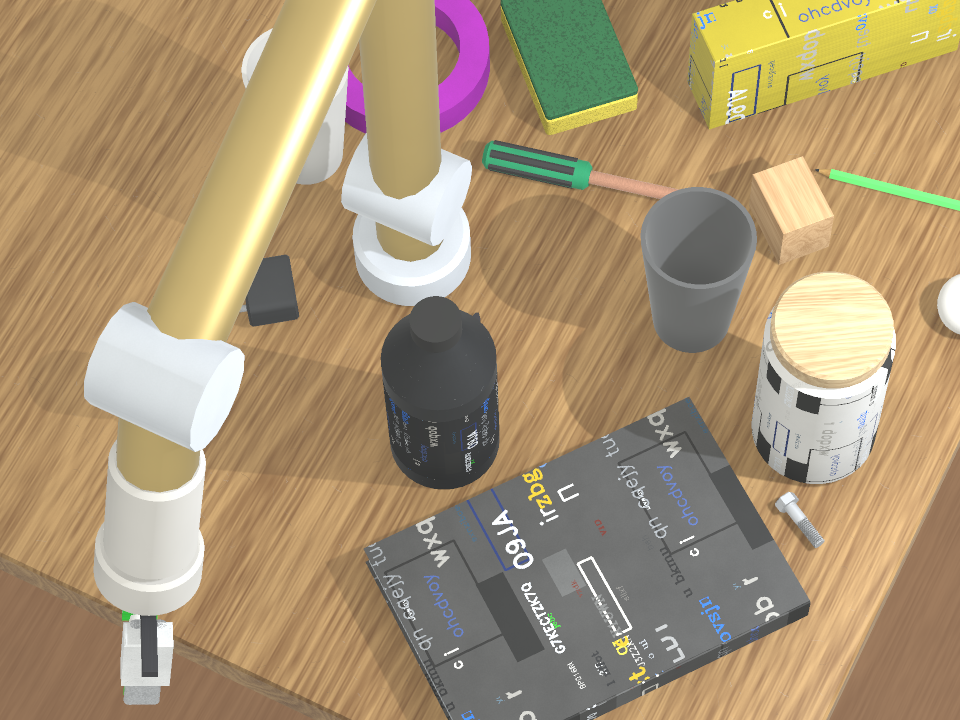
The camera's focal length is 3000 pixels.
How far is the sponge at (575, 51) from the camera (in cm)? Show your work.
True size ~ 6.6 cm
Edges: (522, 73), (616, 36)
Size in the image = sqrt((616 - 522)**2 + (73 - 36)**2) = 101 px
Depth = focal length * true size / size in the image = 3000 * 6.6 / 101 = 196.0 cm
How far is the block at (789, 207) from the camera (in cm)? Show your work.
True size ~ 6.1 cm
Edges: (770, 168), (812, 252)
Size in the image = sqrt((812 - 770)**2 + (252 - 168)**2) = 94 px
Depth = focal length * true size / size in the image = 3000 * 6.1 / 94 = 194.7 cm
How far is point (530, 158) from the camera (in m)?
1.936
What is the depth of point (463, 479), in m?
1.847
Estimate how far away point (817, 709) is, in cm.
178.6
